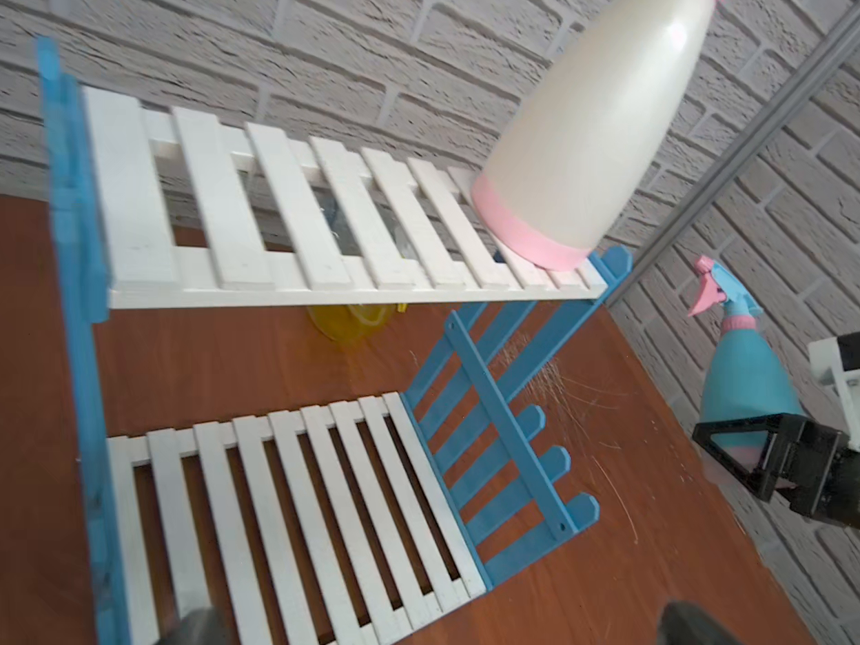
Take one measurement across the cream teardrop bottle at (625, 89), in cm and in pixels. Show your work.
True size ≈ 6.3 cm
Opposite edges: (566, 51), (673, 119)
Size in the image = sqrt((673 - 566)^2 + (119 - 51)^2) = 127 px
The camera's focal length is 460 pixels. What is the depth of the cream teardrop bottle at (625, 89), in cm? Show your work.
Depth = focal length * true size / size in the image = 460 * 6.3 / 127 = 22.8 cm
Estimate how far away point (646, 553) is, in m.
0.58
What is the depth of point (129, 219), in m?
0.16
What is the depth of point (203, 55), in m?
0.46
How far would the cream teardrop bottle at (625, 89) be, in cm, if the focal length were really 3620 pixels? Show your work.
Depth = focal length * true size / size in the image = 3620 * 6.3 / 127 = 179.6 cm
